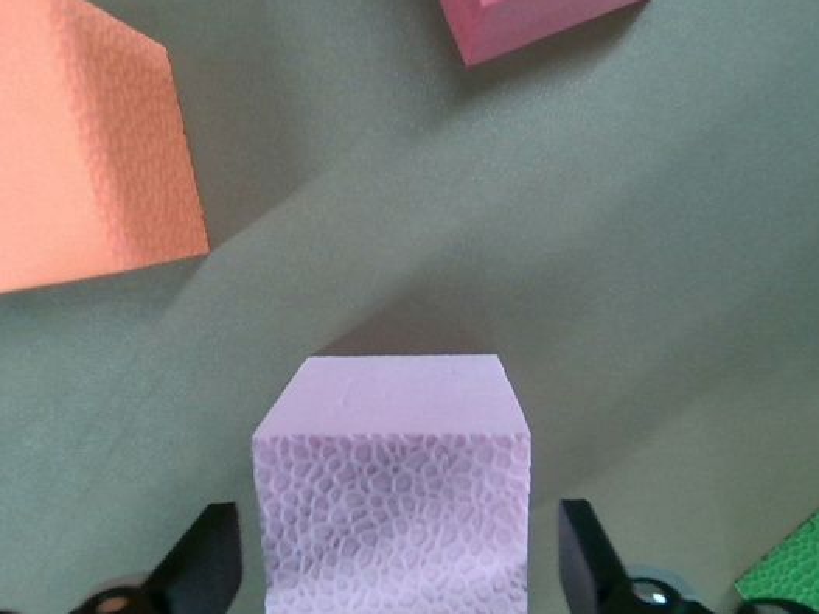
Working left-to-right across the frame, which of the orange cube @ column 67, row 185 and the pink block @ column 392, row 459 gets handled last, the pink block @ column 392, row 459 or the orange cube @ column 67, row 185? the pink block
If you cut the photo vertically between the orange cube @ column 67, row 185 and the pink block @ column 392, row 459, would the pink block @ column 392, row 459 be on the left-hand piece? no
